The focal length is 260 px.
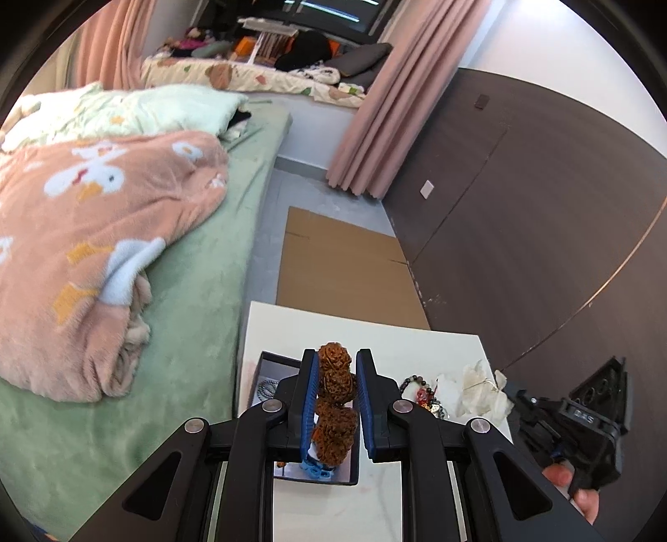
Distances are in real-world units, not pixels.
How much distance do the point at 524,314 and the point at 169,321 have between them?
889 mm

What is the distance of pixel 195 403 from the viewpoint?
20.9 centimetres

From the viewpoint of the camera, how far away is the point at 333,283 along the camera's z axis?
1042 millimetres

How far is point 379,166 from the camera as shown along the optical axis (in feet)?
5.035

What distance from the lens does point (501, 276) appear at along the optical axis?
76.5 cm

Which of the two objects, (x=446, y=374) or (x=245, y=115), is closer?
(x=446, y=374)

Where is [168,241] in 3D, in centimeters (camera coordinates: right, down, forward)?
(-22.4, -4.4, 29.7)

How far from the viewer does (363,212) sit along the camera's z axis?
1.584m

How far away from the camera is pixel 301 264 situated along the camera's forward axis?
1.050 m

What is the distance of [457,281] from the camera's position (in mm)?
971

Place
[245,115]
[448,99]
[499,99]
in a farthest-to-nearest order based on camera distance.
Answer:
[448,99] > [499,99] > [245,115]

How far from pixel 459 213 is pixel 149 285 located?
1135 mm

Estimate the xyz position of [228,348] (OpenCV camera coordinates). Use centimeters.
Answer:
(-12.3, 8.9, 27.3)

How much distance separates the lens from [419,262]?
124.6cm

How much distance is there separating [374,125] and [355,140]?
5.63 inches

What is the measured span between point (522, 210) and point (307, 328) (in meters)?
0.849

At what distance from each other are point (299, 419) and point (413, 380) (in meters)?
0.304

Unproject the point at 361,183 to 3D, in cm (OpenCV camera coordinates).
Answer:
(17.7, -55.5, 155.3)

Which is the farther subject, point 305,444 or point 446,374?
point 446,374

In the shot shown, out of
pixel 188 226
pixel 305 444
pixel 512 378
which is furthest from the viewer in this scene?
pixel 512 378

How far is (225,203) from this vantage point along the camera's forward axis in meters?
0.453

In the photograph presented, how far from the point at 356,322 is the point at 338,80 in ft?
5.215

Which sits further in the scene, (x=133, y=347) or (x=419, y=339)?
(x=419, y=339)
